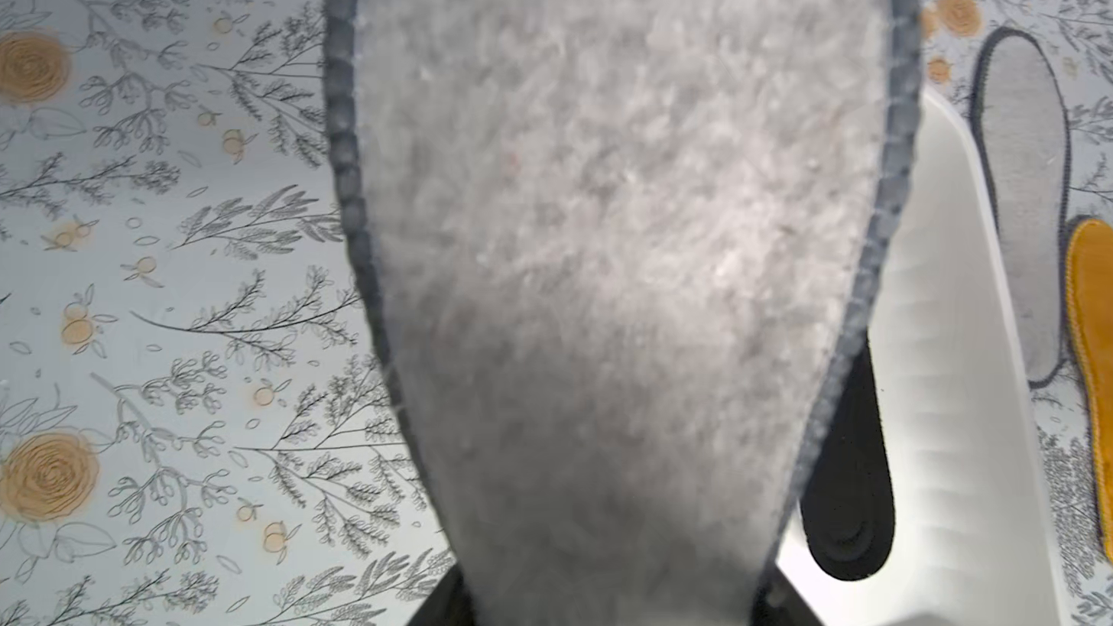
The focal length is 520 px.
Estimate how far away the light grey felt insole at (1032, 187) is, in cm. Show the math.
Actual span ≈ 22.2 cm
Opposite edges: (1004, 35), (1061, 336)
Apparent span = √((1061 − 1004)² + (336 − 35)²) = 306 px
Depth = focal length × actual span / apparent span = 520 × 22.2 / 306 = 37.7 cm
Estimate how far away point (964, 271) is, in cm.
30.3
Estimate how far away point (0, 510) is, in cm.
24.5
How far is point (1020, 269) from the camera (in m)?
0.373
